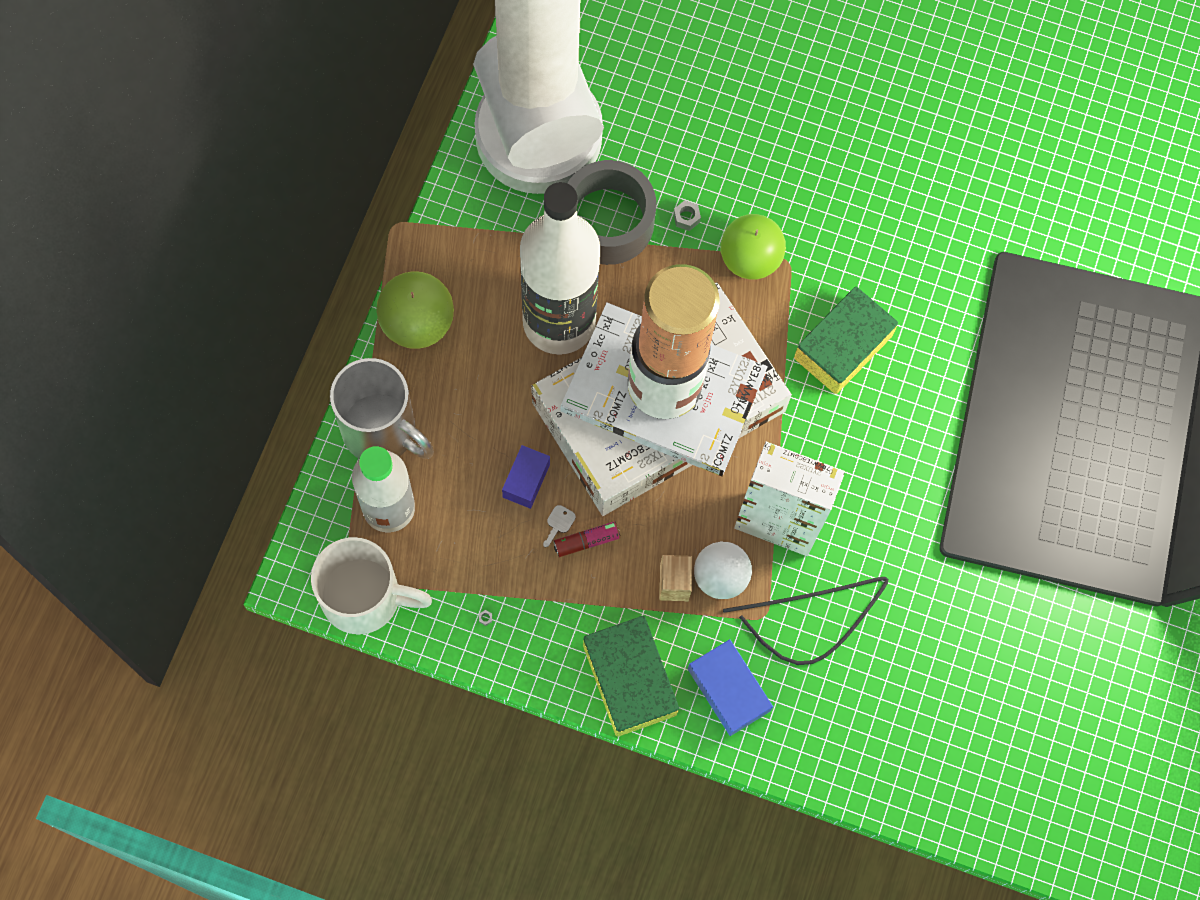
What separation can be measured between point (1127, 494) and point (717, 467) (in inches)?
16.69

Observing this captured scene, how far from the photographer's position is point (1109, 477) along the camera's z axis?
6.470ft

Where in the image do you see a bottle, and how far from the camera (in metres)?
(559, 274), 1.822 metres

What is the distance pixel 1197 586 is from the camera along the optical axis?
188.1cm

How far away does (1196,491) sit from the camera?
1.936 metres

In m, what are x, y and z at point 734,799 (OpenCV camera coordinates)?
(0.192, 0.500, 2.785)

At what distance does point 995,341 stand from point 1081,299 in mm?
104

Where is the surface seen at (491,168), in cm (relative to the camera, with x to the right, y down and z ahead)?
(-11.4, -29.6, 205.2)

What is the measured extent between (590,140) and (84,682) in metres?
1.274

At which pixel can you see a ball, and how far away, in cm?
(722, 570), 188.9 cm

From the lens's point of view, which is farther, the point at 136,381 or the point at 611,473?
the point at 136,381

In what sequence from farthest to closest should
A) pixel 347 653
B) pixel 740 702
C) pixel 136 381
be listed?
pixel 347 653 → pixel 136 381 → pixel 740 702

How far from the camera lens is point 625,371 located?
6.329 ft

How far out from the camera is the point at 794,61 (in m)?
2.119

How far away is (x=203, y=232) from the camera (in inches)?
90.56

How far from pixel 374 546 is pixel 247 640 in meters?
1.034

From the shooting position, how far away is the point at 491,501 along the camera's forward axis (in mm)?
1962

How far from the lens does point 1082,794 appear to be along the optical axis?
188.9cm

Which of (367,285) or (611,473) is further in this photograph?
(367,285)
